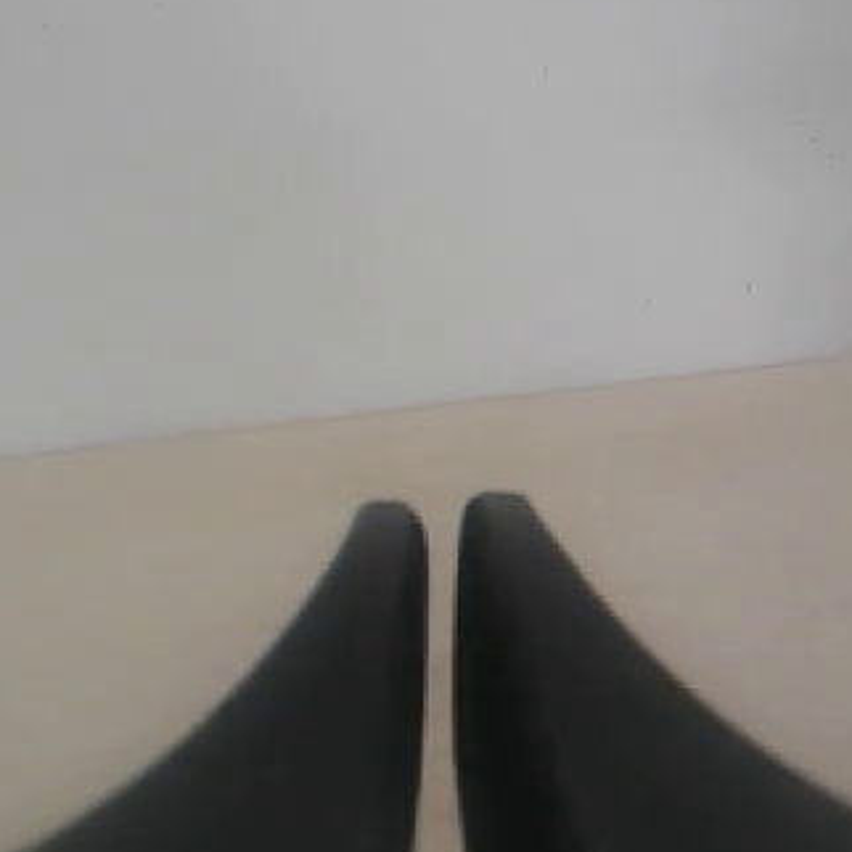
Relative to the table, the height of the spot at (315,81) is 18.5 cm.
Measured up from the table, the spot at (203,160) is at 15.2 cm.
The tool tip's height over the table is 22.5 cm.
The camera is 29.6 cm above the table.
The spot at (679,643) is 0.0 cm above the table.
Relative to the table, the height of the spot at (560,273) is 6.8 cm.
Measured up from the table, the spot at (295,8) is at 22.2 cm.
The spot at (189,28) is 21.8 cm above the table.
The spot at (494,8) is 21.0 cm above the table.
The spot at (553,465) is 0.0 cm above the table.
